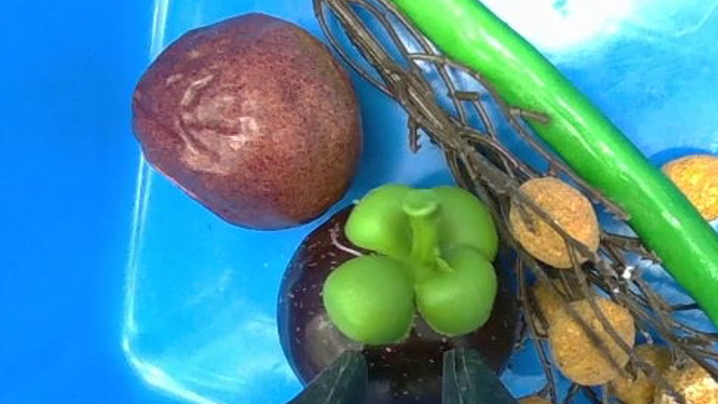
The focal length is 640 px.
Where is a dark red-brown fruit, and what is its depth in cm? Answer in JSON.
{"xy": [247, 120], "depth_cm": 14.7}
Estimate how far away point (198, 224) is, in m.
0.217
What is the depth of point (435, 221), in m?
0.146
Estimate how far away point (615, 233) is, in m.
0.174
